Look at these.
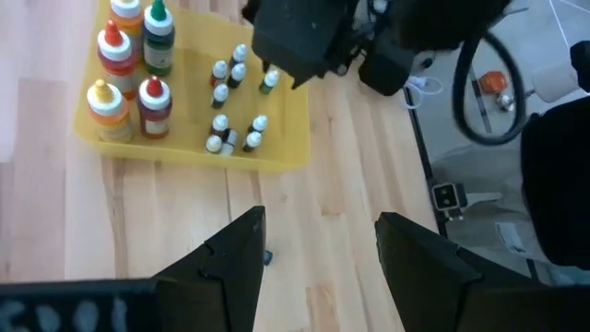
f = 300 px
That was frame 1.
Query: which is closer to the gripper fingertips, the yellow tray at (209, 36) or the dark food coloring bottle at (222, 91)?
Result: The dark food coloring bottle.
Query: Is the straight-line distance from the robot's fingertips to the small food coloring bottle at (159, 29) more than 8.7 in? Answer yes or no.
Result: Yes.
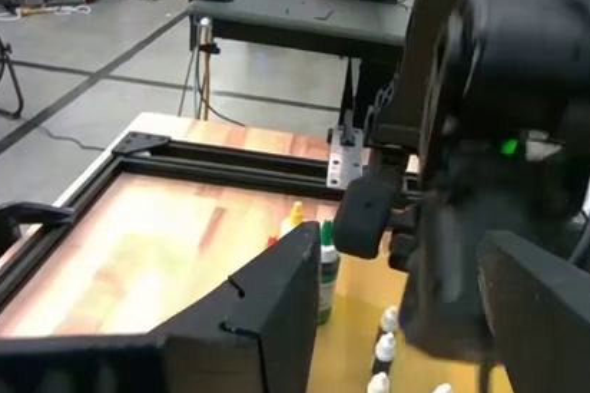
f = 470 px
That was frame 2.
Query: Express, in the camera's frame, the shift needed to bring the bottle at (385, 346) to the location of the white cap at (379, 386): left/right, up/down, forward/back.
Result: Left 0.3 in / down 0.7 in / back 1.5 in.
